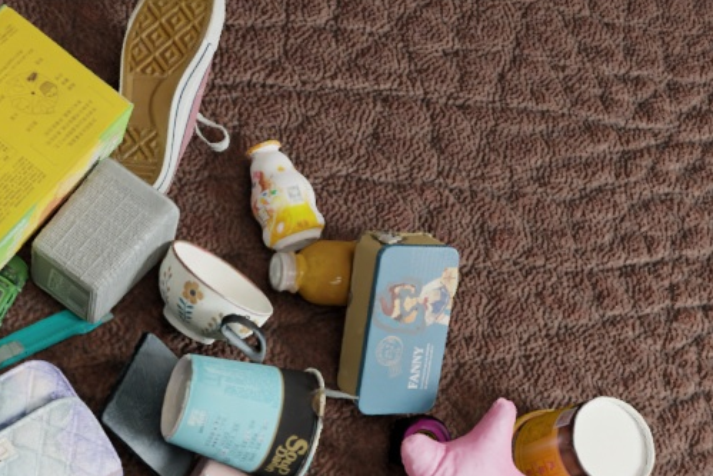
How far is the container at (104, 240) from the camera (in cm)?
119.9
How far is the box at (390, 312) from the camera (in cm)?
125.5
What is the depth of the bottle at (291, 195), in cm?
130.1
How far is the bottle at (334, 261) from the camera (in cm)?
130.0
